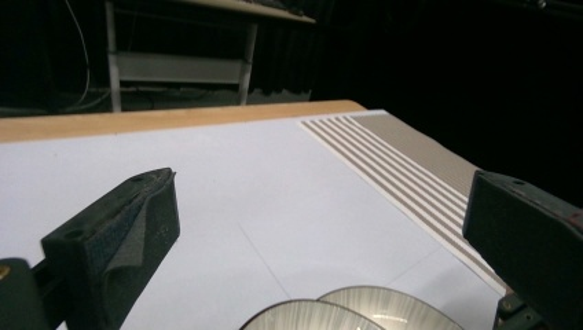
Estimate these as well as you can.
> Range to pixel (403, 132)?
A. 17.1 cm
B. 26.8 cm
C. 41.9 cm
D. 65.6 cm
D
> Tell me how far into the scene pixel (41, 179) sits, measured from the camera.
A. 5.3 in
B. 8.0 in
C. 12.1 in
C
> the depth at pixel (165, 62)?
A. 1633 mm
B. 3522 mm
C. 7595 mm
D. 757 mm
A
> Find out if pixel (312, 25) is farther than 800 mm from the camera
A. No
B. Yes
B
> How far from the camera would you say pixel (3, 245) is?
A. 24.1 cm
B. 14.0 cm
A
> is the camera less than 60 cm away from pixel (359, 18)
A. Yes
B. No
B
